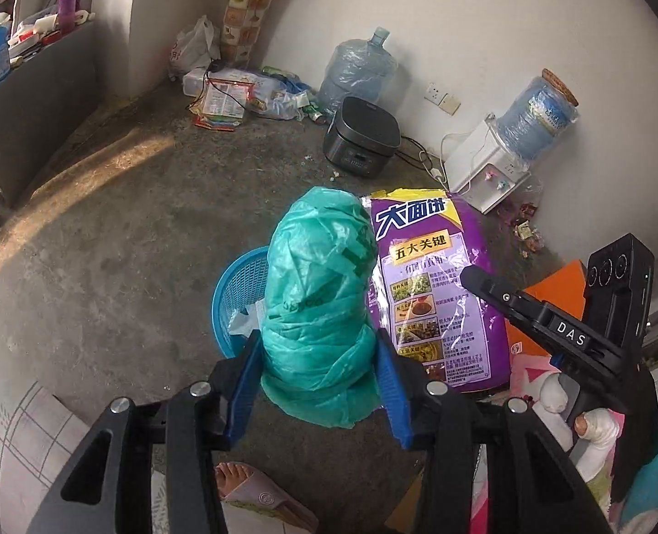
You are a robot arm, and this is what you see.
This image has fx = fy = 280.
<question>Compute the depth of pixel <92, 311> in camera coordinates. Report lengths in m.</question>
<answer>0.475</answer>
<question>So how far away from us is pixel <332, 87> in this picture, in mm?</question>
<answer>1003</answer>
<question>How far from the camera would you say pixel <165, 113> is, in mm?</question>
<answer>814</answer>
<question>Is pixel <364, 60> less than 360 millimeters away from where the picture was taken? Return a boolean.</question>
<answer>False</answer>
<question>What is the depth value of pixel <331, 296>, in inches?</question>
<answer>4.1</answer>
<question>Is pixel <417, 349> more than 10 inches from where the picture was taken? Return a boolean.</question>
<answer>False</answer>
